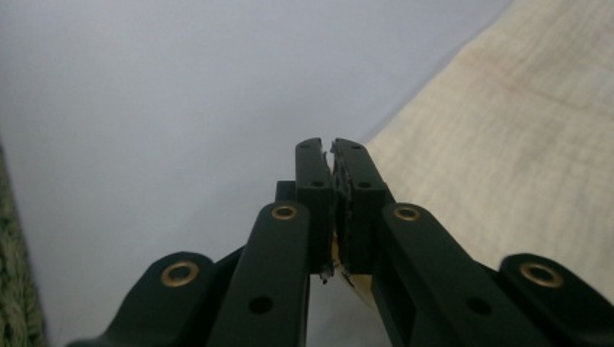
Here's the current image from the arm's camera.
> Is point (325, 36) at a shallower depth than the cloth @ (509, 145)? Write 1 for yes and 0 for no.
0
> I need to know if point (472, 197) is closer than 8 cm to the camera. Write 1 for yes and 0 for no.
0
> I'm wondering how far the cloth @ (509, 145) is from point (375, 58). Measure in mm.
Estimated: 88 mm.
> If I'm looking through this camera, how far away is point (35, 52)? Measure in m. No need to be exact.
0.20 m, roughly.
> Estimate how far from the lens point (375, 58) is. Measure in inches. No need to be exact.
Somewhere near 7 in.
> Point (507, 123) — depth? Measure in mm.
Roughly 164 mm.
